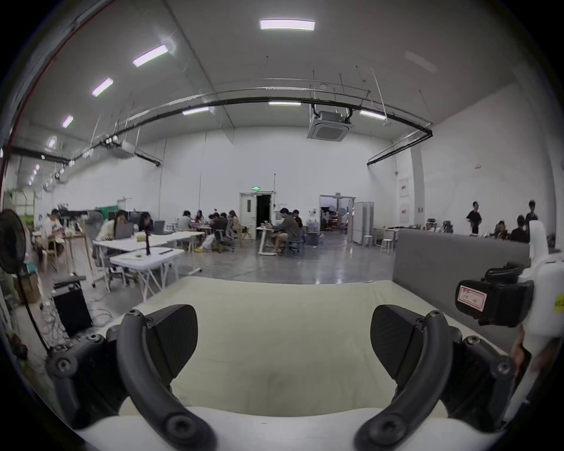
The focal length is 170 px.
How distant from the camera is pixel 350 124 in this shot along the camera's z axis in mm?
3319

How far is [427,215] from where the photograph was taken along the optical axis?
566.0 cm

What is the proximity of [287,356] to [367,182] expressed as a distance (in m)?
8.166

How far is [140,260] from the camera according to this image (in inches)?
36.11

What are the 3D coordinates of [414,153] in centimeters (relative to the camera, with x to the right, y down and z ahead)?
(618.2, -341.8, 575.9)

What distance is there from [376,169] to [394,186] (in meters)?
1.300

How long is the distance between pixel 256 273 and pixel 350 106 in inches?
164.76

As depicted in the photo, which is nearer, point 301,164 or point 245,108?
point 245,108

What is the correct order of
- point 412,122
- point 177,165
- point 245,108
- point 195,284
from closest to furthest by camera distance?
1. point 195,284
2. point 412,122
3. point 245,108
4. point 177,165

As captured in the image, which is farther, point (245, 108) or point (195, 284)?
point (245, 108)

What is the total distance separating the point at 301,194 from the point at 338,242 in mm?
2691

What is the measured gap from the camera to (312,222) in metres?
6.832

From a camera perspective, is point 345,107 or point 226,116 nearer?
point 345,107

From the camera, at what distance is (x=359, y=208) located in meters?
6.542

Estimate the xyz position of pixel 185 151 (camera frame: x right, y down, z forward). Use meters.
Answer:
(-4.793, -3.697, 6.909)

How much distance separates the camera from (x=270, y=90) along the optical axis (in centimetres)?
428.6

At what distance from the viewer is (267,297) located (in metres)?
1.124

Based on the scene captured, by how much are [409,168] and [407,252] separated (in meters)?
7.486

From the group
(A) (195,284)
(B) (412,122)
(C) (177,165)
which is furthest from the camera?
(C) (177,165)

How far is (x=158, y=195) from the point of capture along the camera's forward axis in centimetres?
699.8

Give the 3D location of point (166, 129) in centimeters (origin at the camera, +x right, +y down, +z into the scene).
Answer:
(-557.6, -467.0, 590.1)

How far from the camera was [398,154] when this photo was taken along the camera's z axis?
6.730m

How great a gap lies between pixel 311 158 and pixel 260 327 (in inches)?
290.99
